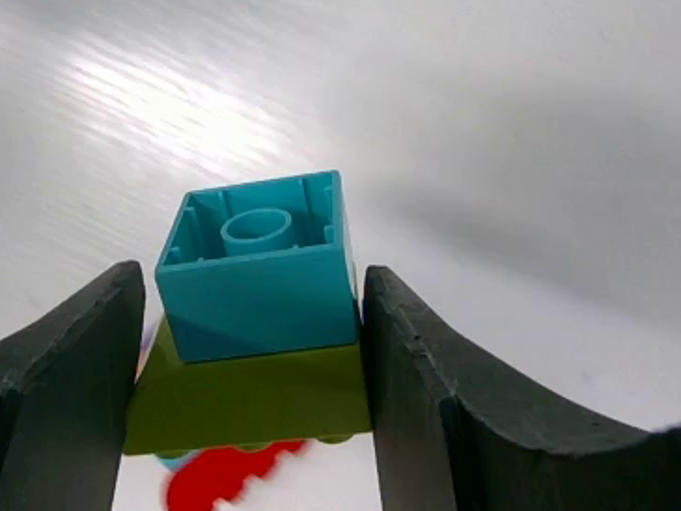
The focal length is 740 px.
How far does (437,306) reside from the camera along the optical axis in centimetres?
25.6

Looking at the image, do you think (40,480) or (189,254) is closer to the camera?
(40,480)

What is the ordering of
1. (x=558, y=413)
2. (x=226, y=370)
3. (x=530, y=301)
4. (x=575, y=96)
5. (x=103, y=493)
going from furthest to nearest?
(x=530, y=301) > (x=575, y=96) > (x=226, y=370) > (x=103, y=493) > (x=558, y=413)

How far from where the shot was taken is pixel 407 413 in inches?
3.72

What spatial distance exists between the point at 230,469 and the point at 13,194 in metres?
0.125

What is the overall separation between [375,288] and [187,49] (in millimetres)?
141

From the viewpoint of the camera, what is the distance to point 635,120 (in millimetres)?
229

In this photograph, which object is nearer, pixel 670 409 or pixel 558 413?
pixel 558 413

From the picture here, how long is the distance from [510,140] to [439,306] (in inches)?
2.41

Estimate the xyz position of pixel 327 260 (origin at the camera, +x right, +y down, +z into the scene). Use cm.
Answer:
(-0.2, 0.1, 12.9)

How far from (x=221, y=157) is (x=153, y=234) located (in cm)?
3.9

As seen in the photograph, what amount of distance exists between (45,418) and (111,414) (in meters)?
0.033

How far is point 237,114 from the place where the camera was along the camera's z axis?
24.1 centimetres

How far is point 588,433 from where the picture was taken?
70mm

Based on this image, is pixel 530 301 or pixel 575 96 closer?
pixel 575 96

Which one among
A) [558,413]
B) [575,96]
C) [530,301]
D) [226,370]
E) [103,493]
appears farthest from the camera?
[530,301]

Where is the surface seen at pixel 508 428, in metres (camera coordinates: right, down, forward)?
(0.016, 0.016, 0.072)

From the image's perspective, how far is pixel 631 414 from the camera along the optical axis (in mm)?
262

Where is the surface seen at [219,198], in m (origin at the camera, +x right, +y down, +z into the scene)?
(-0.025, -0.012, 0.149)

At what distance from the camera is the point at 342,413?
0.447 ft

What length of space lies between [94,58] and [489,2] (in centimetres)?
13.1

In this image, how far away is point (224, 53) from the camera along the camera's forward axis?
9.22 inches

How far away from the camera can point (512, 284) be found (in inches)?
9.88
